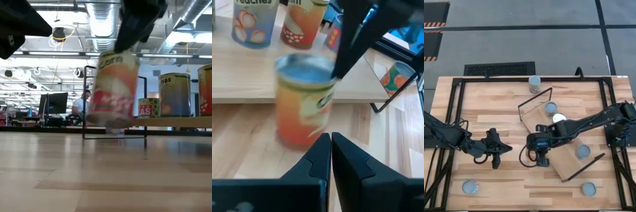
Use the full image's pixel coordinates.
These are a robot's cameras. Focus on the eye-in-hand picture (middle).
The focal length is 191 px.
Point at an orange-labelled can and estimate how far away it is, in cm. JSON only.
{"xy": [303, 101], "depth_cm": 19.2}
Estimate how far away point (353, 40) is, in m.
0.175
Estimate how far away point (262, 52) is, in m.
0.328
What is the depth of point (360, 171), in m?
0.063
